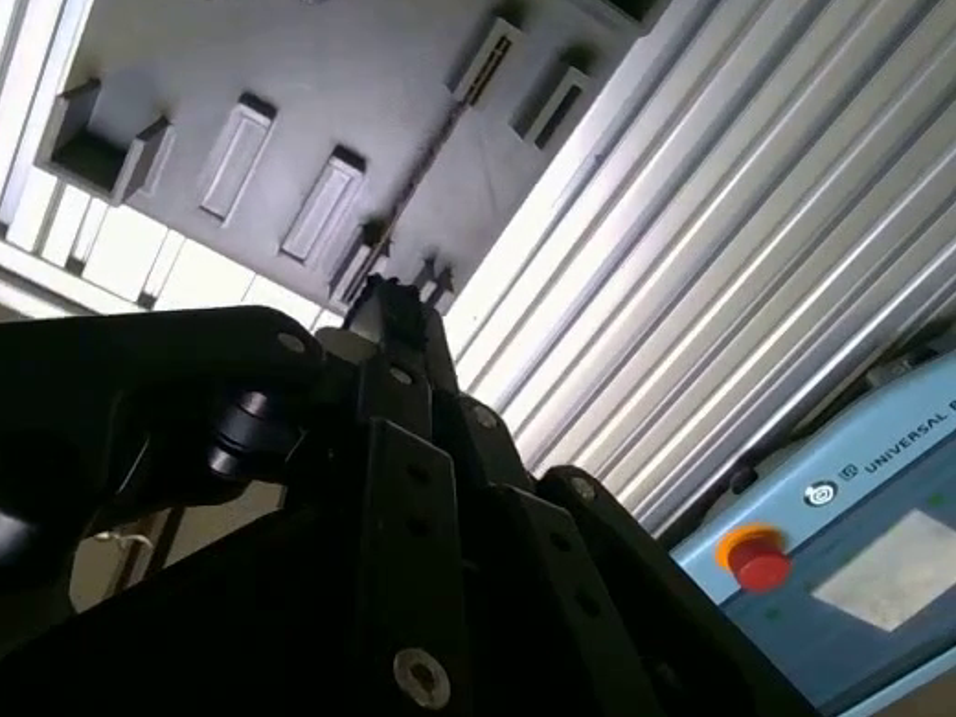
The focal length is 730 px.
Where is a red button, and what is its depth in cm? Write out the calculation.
Pixel: (760, 563)
Edges: (747, 539), (772, 588)
Span in pixels = √((772 - 747)² + (588 - 539)²) = 55 px
Actual span ≈ 3.0 cm
Distance = focal length × actual span / span in pixels = 730 × 3.0 / 55 = 39.8 cm
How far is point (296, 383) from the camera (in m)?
0.104
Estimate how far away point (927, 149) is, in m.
0.335
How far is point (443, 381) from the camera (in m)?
0.136
